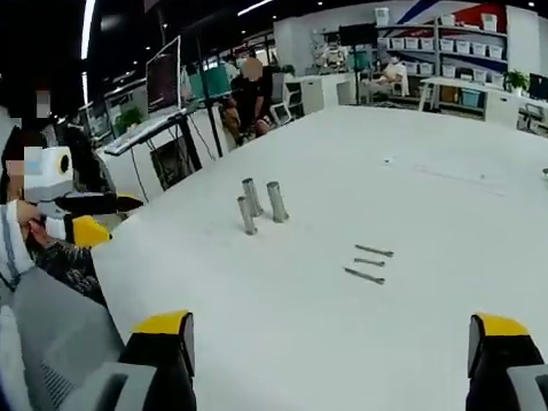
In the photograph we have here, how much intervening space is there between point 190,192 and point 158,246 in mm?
197

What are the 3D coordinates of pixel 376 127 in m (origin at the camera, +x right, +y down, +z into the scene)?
(0.352, -0.279, 0.772)

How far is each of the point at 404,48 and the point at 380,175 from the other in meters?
4.419

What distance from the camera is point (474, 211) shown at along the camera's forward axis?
292 mm

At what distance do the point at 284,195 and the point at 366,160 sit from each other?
0.224 m

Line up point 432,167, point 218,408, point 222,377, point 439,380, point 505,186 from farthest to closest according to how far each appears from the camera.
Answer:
point 432,167 → point 505,186 → point 222,377 → point 218,408 → point 439,380

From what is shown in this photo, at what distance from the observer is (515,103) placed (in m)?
1.400

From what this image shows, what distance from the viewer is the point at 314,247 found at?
31.4cm

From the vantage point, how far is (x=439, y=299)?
0.635ft

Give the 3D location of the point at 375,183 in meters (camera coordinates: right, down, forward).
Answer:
(0.190, -0.042, 0.429)

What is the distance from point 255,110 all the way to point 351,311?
2335mm

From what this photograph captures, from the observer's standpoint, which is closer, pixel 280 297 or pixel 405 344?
pixel 405 344

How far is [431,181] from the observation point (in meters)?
0.397

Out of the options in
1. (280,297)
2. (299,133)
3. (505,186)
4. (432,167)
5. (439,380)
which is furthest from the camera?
(299,133)

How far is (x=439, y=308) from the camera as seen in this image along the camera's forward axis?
0.185 meters

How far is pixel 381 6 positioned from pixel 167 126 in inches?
191.75

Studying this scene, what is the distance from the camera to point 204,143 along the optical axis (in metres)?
2.026

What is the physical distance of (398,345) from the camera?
170mm

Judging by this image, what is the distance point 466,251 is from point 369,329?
0.170 meters

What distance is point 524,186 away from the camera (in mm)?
306

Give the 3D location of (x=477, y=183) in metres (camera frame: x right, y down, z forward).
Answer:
(0.394, -0.047, 0.354)

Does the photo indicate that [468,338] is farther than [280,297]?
No

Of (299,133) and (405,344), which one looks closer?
(405,344)
